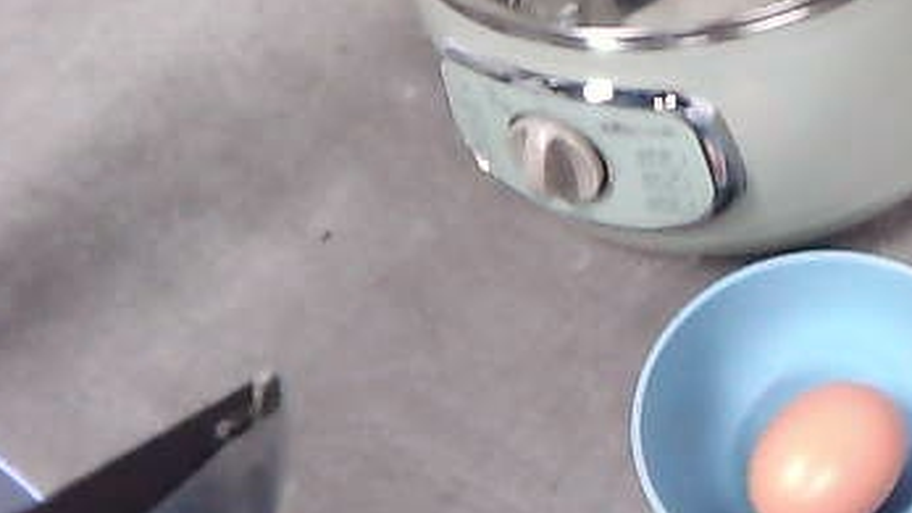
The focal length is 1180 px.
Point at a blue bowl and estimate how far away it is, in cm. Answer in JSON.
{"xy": [789, 324], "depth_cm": 41.4}
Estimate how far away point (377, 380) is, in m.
0.48
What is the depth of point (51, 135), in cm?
62.0
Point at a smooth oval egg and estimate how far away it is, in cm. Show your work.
Pixel: (829, 456)
Endpoints: (776, 418), (879, 504)
Size in the image = √((879 − 776)² + (504 − 418)²) = 134 px
Real size ≈ 4.1 cm
Distance from the camera = focal length × real size ÷ size in the image = 1180 × 4.1 ÷ 134 = 36.1 cm
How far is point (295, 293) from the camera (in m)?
0.52
